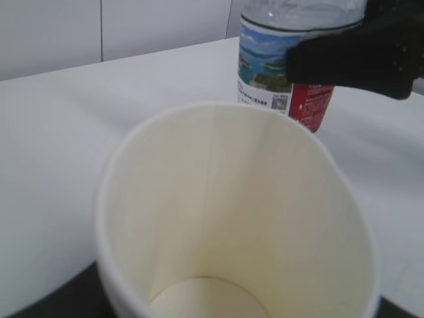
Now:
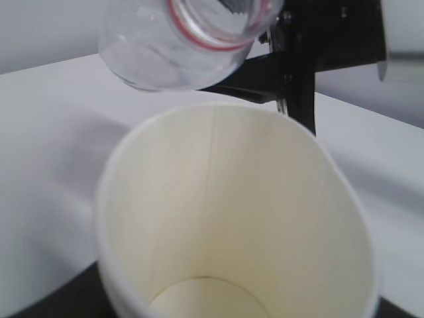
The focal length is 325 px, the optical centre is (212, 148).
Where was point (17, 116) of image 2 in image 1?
[145, 92]
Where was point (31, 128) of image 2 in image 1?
[157, 103]
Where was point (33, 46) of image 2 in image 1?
[150, 34]
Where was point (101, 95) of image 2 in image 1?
[208, 79]
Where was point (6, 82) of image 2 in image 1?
[131, 64]
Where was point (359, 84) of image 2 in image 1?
out of view
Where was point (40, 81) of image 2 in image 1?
[157, 65]
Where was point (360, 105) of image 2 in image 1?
out of view
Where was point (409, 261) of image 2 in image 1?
out of view
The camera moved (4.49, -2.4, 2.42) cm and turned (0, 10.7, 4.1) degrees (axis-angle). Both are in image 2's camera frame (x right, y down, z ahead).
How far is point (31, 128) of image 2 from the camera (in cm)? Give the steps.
Match in image 1: (157, 103)
Lens distortion: small
Without the rotation = (157, 103) rotated by (0, -10.7, -4.1) degrees = (88, 107)
Disparity in x = 88 - 31 = 57 px
Pixels from centre = 88 - 212 = -124 px
Depth = (focal length * move right - pixels from centre * move ahead) / disparity = (325 * 4.49 - (-124) * 2.42) / 57 = (1459.25 - (-300.08)) / 57 = 1759.33 / 57 = 30.9 cm
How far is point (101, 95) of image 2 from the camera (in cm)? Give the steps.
Match in image 1: (208, 79)
Lens distortion: small
Without the rotation = (208, 79) rotated by (0, -10.7, -4.1) degrees = (141, 80)
Disparity in x = 141 - 101 = 40 px
Pixels from centre = 141 - 212 = -71 px
Depth = (focal length * move right - pixels from centre * move ahead) / disparity = (325 * 4.49 - (-71) * 2.42) / 40 = (1459.25 - (-171.82)) / 40 = 1631.07 / 40 = 40.8 cm
